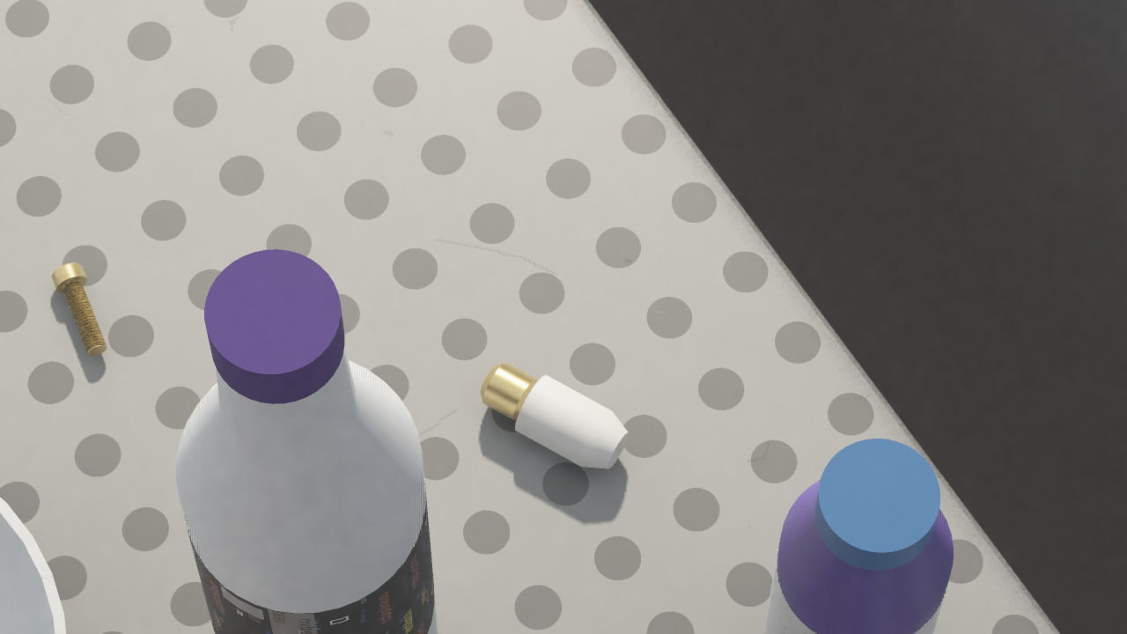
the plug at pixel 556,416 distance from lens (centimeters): 101.2
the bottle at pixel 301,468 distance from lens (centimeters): 83.5
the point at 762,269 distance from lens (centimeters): 105.0
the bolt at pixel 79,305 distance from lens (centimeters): 103.7
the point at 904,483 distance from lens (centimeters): 88.7
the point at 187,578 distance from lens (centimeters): 101.1
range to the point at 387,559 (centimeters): 87.7
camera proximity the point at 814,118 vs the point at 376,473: point at 376,473
